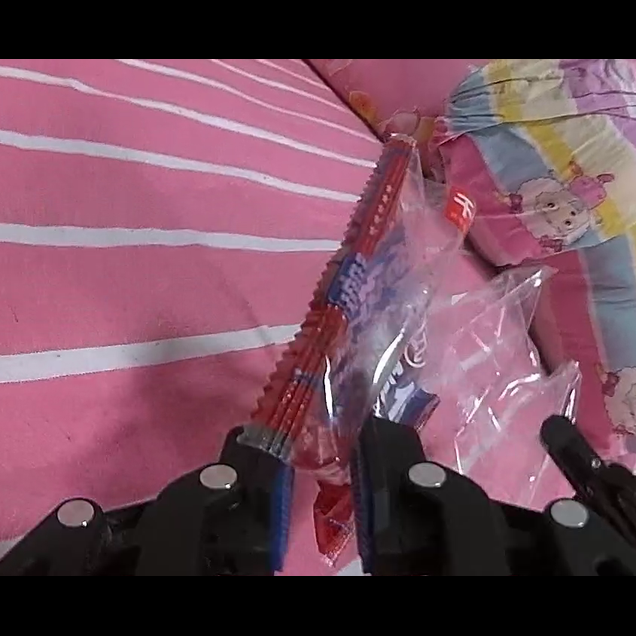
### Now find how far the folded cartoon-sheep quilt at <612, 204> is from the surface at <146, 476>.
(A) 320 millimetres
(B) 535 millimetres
B

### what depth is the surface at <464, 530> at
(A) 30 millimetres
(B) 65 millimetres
B

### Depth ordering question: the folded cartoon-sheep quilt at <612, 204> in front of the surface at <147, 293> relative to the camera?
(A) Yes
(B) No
B

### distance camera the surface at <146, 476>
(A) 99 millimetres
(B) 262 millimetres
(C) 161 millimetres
C

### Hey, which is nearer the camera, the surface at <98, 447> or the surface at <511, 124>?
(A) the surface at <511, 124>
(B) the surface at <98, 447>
B

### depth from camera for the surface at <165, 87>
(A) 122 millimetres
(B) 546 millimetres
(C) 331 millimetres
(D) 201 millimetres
C

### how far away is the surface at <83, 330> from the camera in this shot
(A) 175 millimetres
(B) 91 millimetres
A

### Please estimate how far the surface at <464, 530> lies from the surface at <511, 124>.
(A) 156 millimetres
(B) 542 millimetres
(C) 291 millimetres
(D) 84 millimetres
B

